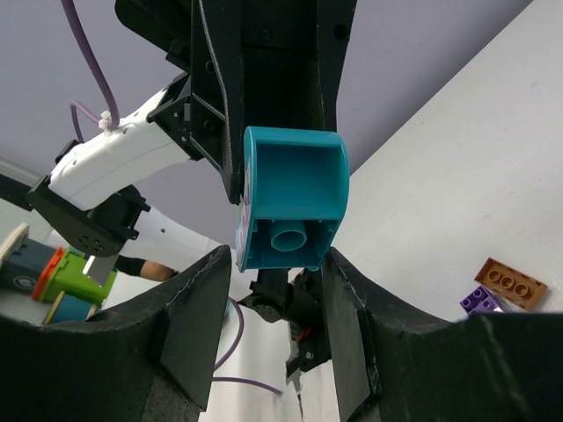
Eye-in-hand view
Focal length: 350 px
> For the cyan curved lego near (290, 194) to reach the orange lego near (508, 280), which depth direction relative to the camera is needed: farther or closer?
Farther
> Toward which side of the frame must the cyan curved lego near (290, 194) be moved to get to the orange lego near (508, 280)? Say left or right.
Right
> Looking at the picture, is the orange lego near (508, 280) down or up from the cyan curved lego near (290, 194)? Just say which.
Down
